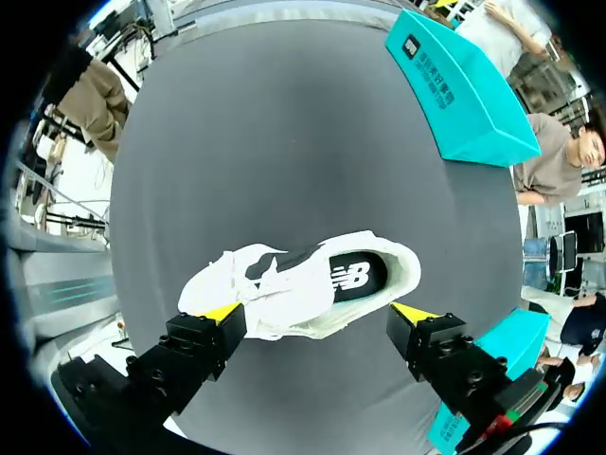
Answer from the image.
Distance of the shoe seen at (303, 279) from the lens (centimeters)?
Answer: Close to 16.7 cm.
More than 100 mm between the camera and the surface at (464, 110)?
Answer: Yes
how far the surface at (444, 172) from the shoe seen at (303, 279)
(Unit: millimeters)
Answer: About 325 mm apart.
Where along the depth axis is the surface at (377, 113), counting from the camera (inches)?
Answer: 11.7 in from the camera.
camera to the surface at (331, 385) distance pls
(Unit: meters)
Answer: Around 0.259 m.
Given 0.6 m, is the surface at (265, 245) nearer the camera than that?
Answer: Yes
